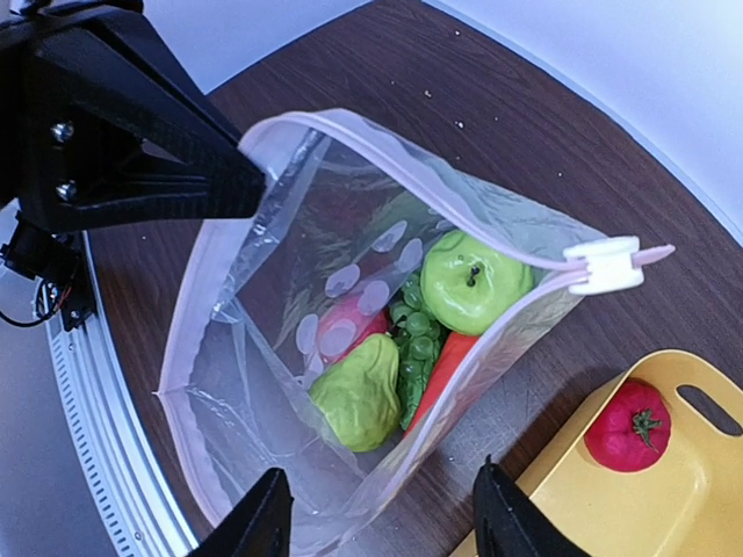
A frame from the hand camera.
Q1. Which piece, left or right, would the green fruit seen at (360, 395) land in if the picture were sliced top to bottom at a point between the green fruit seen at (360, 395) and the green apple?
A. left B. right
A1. A

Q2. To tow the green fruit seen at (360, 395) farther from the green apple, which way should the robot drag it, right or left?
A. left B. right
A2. A

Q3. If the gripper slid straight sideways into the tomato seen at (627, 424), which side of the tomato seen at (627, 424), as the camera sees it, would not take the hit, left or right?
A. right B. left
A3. A

